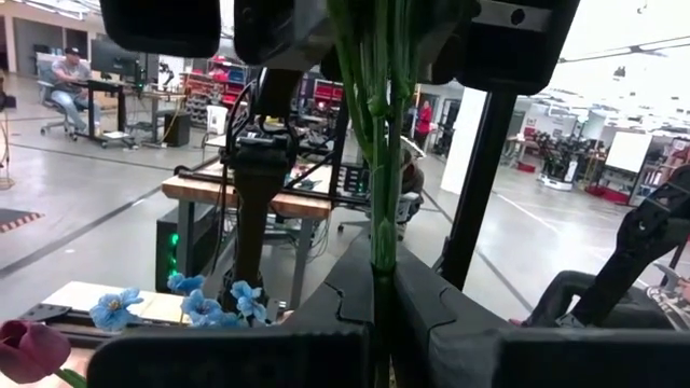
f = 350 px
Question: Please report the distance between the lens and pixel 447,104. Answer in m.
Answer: 4.931m.

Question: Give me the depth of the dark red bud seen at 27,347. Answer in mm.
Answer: 235mm.

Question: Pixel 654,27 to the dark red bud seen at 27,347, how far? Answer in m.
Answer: 4.963m.

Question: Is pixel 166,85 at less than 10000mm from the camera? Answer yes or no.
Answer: Yes.

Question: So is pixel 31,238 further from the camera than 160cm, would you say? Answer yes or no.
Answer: Yes.

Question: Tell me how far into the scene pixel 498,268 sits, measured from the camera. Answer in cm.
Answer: 314.9cm.

